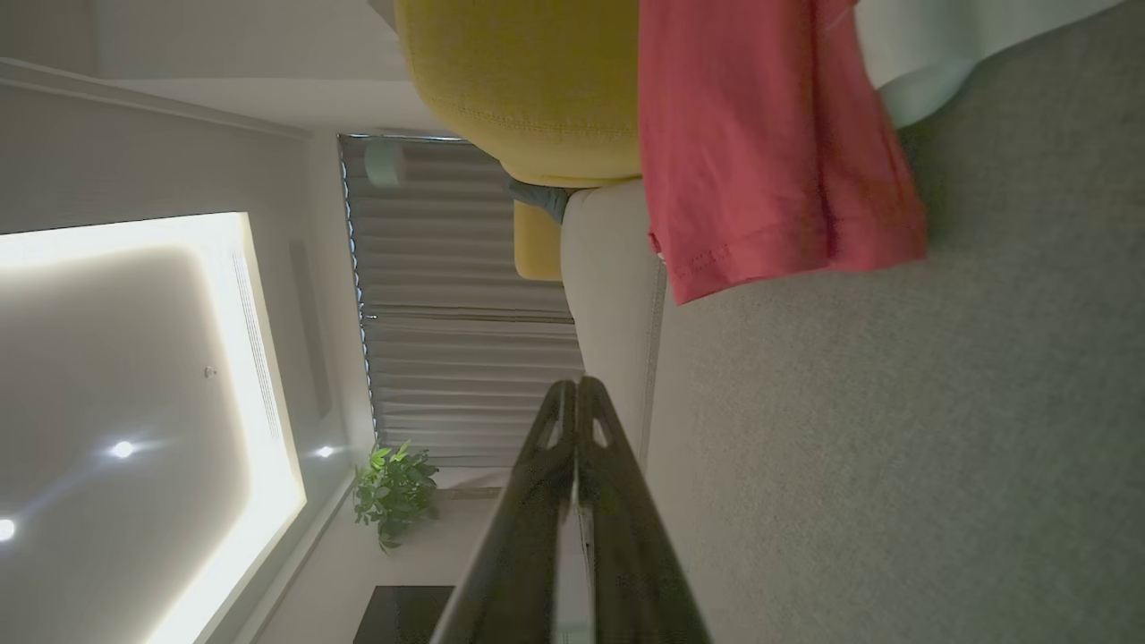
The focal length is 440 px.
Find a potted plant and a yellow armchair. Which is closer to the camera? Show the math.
Potted plant: at (395, 486), depth ≈ 351.3 cm
Yellow armchair: at (522, 63), depth ≈ 46.6 cm
Compare the depths: 46.6 < 351.3
Answer: yellow armchair
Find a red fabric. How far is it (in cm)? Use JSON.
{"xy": [776, 175], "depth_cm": 14.4}
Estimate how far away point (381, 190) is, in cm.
352.3
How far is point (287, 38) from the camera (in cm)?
153.5
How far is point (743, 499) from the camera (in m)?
0.240
